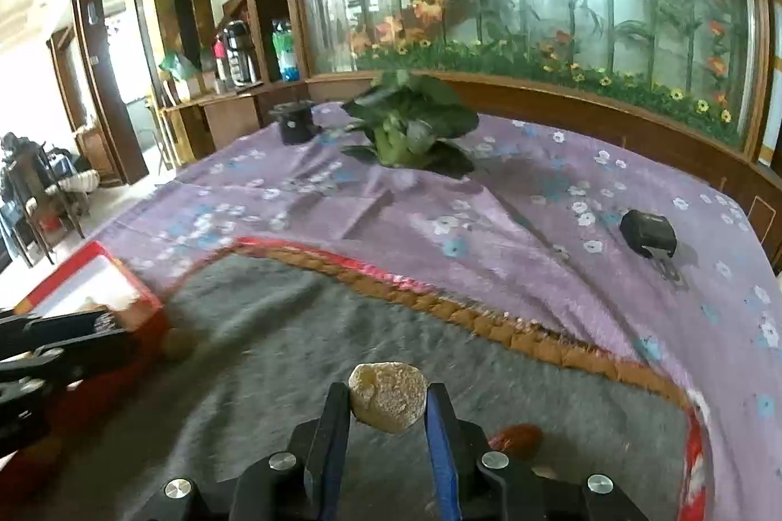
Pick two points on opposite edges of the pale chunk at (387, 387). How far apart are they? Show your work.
Physical span: about 2.4 cm
Opposite edges: (379, 430), (393, 361)
Apparent span = sqrt((393 - 379)^2 + (430 - 361)^2) = 70 px
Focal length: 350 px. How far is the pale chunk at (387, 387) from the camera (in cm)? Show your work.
Depth = focal length * physical span / apparent span = 350 * 2.4 / 70 = 12.0 cm
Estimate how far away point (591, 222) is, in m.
0.285
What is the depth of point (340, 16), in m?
1.059
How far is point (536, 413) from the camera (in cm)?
16.2
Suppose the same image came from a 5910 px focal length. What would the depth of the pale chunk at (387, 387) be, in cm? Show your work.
Depth = focal length * physical span / apparent span = 5910 * 2.4 / 70 = 202.6 cm
